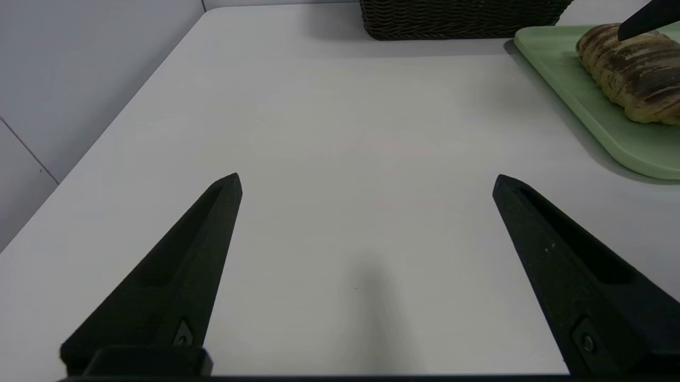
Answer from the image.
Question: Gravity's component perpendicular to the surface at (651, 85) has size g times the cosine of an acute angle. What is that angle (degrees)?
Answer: about 41 deg

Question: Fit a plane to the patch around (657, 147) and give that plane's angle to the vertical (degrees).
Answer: about 89 deg

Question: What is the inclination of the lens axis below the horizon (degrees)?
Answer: about 45 deg

